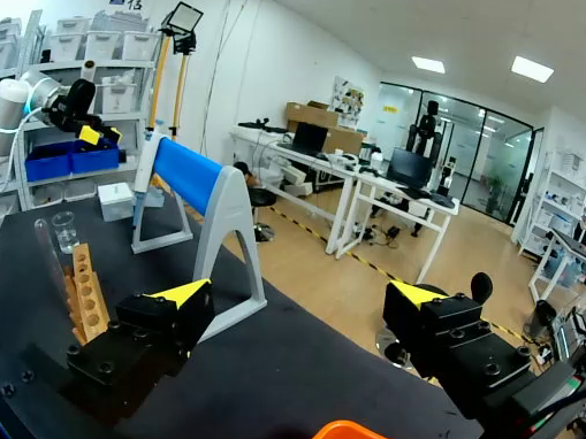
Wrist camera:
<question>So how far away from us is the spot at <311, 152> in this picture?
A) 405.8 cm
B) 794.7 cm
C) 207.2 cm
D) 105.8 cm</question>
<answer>C</answer>
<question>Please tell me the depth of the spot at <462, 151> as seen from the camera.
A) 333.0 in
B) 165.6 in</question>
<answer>B</answer>
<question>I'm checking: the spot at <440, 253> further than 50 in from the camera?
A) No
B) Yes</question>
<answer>B</answer>
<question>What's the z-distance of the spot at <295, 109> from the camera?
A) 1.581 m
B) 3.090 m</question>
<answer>B</answer>
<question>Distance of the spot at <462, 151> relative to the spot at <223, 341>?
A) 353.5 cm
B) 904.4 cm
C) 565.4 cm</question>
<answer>C</answer>
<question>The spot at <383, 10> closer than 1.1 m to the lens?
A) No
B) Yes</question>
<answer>A</answer>
